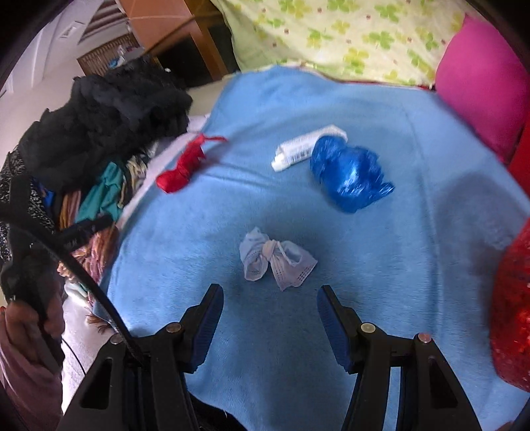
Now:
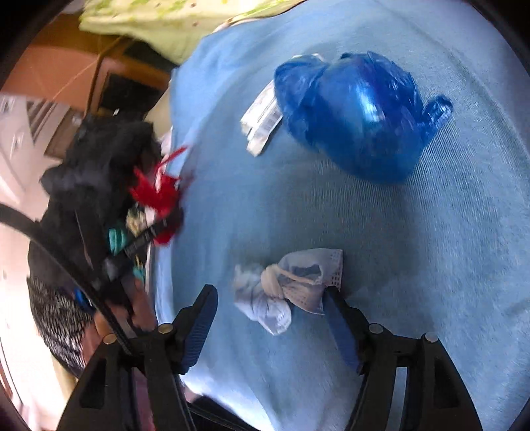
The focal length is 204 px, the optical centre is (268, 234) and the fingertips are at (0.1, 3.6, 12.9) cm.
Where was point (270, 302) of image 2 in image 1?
[260, 258]
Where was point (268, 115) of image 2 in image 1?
[298, 152]
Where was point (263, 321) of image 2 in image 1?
[247, 265]
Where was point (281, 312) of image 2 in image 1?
[261, 267]
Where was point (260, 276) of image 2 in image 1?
[266, 241]
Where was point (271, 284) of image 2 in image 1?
[268, 250]
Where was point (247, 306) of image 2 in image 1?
[246, 251]
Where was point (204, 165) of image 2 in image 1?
[230, 158]
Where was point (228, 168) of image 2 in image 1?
[250, 169]
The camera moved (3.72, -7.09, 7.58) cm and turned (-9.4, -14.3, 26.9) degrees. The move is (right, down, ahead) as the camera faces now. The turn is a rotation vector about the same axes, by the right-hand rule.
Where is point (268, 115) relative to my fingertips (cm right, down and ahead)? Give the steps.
Match in image 1: (298, 152)
Lens distortion: significant, but it mostly cancels in the depth
Without the rotation = (298, 152) rotated by (9.4, 14.3, -26.9) degrees = (300, 88)
Parallax in x = 300 − 268 = 32 px
Pixels from centre = 300 − 268 = 32 px
Depth = (focal length × move right − pixels from centre × move ahead) / parallax = (204 × 3.72 − 32 × 7.58) / 32 = (758.88 − 242.56) / 32 = 516.32 / 32 = 16.1 cm
Right of the camera ≈ -0.1 cm
Down from the camera ≈ -10.6 cm
From the fingertips = (right, down, depth) − fingertips = (-0.1, -10.6, 16.1) − (0.1, 3.6, 12.9) = (-0.2, -14.2, 3.2) cm
Between the fingers? no
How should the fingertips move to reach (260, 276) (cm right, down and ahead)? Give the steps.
Match in image 1: (266, 241)
Lens distortion: small
Without the rotation = (266, 241) rotated by (9.4, 14.3, -26.9) degrees = (312, 196)
Parallax in y = 196 − 276 = -80 px
Pixels from centre = 196 − 234 = -38 px
Depth = (focal length × move down − pixels from centre × move ahead) / parallax = (204 × (-7.09) − (-38) × 7.58) / (-80) = (-1446.36 − (-288.04)) / (-80) = -1158.32 / (-80) = 14.5 cm
Right of the camera = (x − centre x) × depth / focal length = (260 − 268) × 14.5 / 204 = -0.6 cm
Down from the camera = (y − centre y) × depth / focal length = (276 − 234) × 14.5 / 204 = 3.0 cm
From the fingertips = (right, down, depth) − fingertips = (-0.6, 3.0, 14.5) − (0.1, 3.6, 12.9) = (-0.7, -0.6, 1.6) cm
Between the fingers? no
